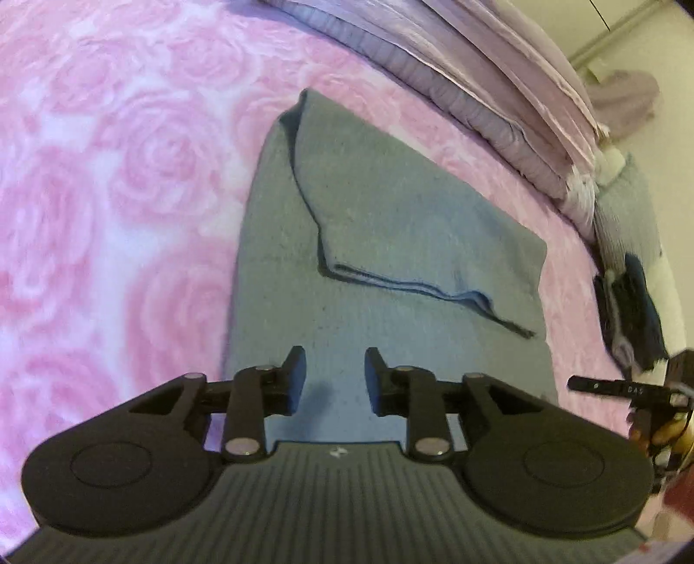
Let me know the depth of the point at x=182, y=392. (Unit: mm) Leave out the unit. 81
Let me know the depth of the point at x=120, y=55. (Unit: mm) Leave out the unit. 177
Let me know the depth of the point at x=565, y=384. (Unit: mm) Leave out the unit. 381
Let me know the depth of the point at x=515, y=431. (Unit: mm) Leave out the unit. 62
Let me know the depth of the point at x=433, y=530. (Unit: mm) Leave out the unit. 40
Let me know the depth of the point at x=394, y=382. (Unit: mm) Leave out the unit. 103
